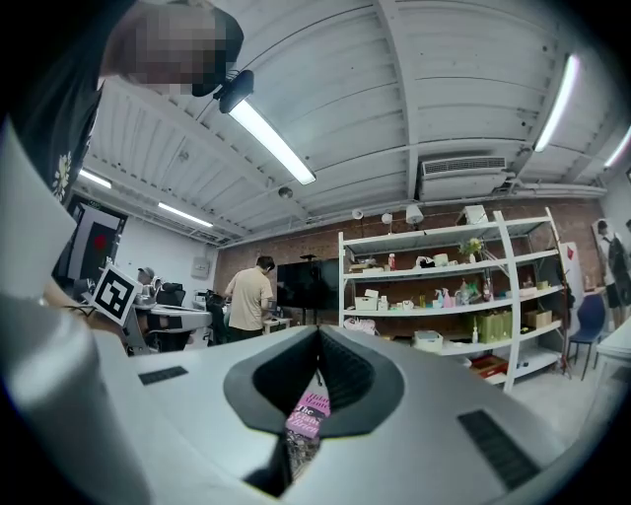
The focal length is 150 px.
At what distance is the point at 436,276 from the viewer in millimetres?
1712

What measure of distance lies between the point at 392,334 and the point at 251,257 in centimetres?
342.6

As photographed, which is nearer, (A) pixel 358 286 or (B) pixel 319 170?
(B) pixel 319 170

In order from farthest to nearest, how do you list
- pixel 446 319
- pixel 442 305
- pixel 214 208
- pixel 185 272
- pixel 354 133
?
pixel 185 272
pixel 214 208
pixel 446 319
pixel 354 133
pixel 442 305

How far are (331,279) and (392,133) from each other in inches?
76.67

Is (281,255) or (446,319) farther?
(281,255)

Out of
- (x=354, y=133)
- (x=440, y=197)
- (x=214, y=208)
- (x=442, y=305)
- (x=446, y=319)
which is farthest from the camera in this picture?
(x=214, y=208)

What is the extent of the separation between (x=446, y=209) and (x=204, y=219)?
15.367ft

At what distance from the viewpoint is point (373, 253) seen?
221.6 centimetres

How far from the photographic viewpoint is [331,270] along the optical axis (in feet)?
6.624

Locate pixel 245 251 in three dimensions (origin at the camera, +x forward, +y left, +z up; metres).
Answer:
(3.816, 1.972, 0.084)

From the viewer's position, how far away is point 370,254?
2236 millimetres

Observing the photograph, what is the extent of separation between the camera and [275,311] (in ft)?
8.301

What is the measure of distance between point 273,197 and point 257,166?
1.823 ft

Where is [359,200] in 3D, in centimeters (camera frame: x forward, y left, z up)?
(262.3, -75.3, 98.9)

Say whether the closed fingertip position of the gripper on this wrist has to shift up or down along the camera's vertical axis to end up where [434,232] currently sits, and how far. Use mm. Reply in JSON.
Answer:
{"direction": "up", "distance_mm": 290}

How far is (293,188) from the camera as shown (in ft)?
7.719

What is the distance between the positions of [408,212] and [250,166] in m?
2.128

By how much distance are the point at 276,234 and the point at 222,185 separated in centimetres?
149.3

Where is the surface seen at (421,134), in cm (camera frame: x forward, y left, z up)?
(123.3, -117.9, 137.3)

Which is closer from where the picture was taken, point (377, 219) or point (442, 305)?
point (442, 305)

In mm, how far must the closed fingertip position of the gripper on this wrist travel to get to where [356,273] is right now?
1632

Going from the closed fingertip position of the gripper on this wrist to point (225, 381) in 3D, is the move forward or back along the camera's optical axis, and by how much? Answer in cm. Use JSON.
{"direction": "back", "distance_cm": 6.0}

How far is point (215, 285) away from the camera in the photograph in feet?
13.830

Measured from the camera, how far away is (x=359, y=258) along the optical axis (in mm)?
2289

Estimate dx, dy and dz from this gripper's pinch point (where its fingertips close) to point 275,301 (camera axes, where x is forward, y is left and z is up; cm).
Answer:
(246.4, 77.0, -79.9)

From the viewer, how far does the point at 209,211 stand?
2.924 metres
